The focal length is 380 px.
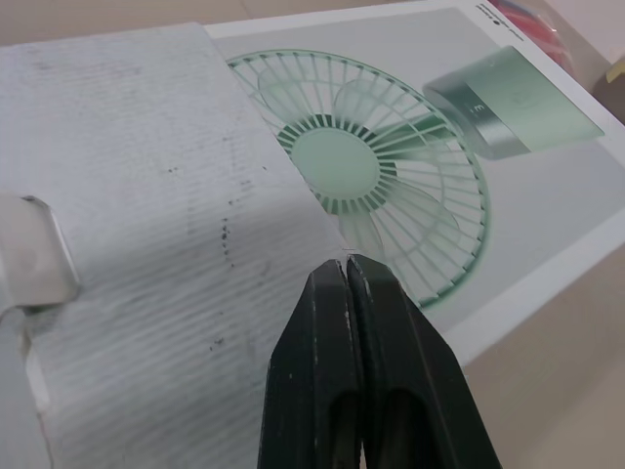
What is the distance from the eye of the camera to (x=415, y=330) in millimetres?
69

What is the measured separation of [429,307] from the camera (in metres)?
0.104

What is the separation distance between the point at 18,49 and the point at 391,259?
12.7 cm

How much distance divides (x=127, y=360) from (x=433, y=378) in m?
0.064

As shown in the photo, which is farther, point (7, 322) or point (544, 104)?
point (544, 104)

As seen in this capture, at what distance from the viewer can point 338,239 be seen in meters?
0.106

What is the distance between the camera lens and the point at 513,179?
14.0 cm

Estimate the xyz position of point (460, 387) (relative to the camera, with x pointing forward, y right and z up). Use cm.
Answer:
(6.2, 2.4, -2.5)

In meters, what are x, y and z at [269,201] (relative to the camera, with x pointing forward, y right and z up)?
(0.109, -0.013, 0.009)

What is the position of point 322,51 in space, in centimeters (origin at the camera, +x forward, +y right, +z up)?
(15.1, 0.3, 7.3)

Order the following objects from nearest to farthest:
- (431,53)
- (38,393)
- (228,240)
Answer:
(38,393)
(228,240)
(431,53)

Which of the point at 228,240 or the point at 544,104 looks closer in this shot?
the point at 228,240

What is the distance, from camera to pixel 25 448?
73mm

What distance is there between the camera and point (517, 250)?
12.2cm

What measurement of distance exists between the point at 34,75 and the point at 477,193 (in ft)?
0.468

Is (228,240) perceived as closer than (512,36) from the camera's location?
Yes

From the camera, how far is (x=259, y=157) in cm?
11.5

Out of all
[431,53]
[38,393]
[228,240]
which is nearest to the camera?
[38,393]

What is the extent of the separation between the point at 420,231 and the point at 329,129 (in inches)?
1.81

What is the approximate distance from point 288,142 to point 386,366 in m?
0.083

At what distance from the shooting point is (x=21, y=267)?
0.272 ft

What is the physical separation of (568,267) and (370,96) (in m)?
0.091

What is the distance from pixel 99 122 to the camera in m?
0.107
